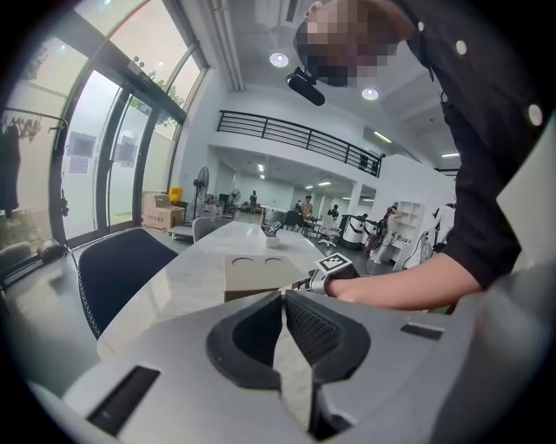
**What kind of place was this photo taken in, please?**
It was taken indoors in a spacious, high-ceilinged room with large windows and an upper level with a railing.

**Which object lies further away from the lens, the point at (189, 271) or the point at (162, 172)?**
The point at (162, 172)

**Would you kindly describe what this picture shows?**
A fisheye view past black gripper jaws shows a person in a dark top reaching over a pale table with a cardboard-coloured box on it, while other people and equipment are visible in the large room behind.

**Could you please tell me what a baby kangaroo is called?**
A joey

**From the camera, how far is the box at (261, 273) in m?**
0.37 metres

**If you measured straight from the box at (261, 273) to the point at (334, 179) with a ruler, what would you get in m?**
5.35 metres

**What depth does the camera see the point at (352, 156) at in m?**
3.84 metres

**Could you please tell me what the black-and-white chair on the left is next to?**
It is next to the long, light-coloured table.

